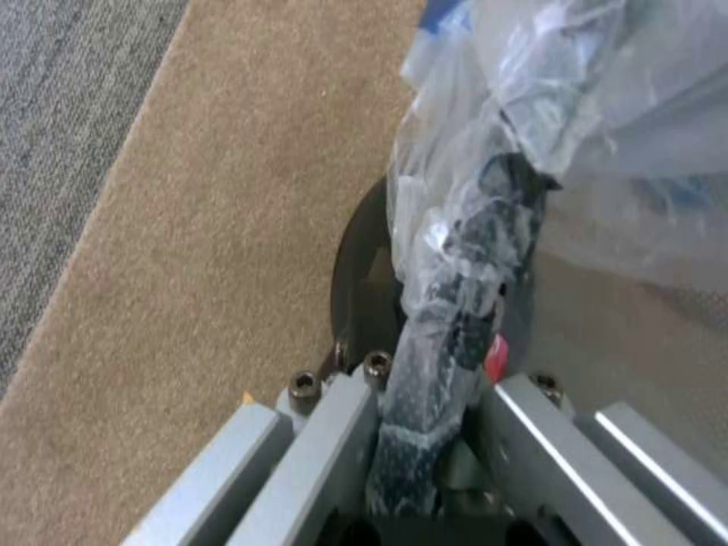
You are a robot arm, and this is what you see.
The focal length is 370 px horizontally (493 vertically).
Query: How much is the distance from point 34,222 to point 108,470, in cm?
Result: 19.4
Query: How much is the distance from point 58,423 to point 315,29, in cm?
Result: 38.2
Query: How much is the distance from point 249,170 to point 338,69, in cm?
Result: 12.9
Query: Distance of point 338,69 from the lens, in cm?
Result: 40.4
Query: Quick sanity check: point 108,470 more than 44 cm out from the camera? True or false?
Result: false
